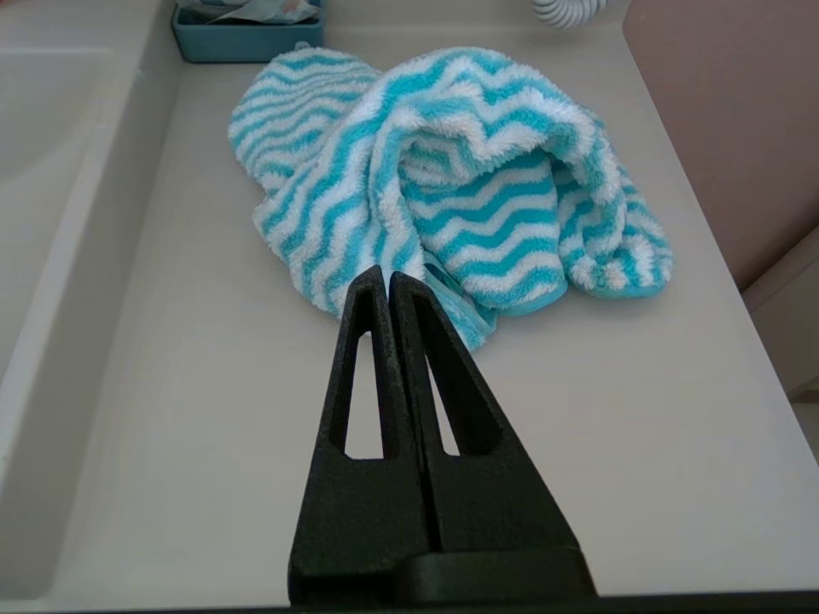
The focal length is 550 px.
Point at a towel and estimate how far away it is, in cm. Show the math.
Position in the image: (435, 167)
Endpoints: (263, 237), (605, 132)
Size in pixels = sqrt((605 - 263)^2 + (237 - 132)^2) = 358 px
True size: about 18.2 cm
Depth = focal length * true size / size in pixels = 550 * 18.2 / 358 = 28.0 cm
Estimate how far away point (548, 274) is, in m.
0.290
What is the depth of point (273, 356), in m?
0.305
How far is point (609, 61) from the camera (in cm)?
42.3
